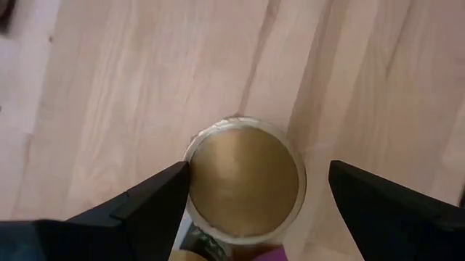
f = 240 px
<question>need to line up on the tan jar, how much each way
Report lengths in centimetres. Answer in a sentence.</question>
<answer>The end effector points straight at the tan jar after shifting 0.6cm left and 0.3cm down.</answer>
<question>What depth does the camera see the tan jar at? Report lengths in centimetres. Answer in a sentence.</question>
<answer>Relative to the camera, the tan jar sits at a depth of 10.9cm.</answer>
